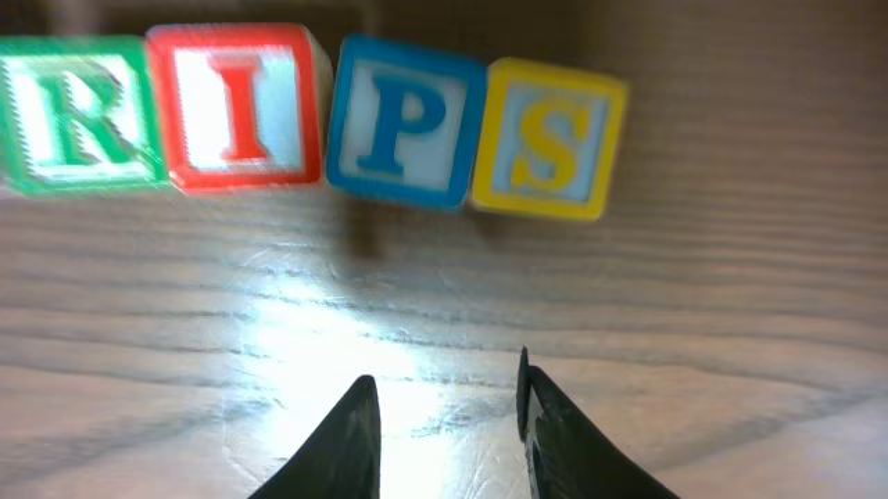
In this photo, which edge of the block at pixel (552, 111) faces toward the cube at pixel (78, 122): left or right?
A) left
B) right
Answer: A) left
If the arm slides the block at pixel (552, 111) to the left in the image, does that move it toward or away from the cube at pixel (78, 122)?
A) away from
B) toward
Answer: B) toward
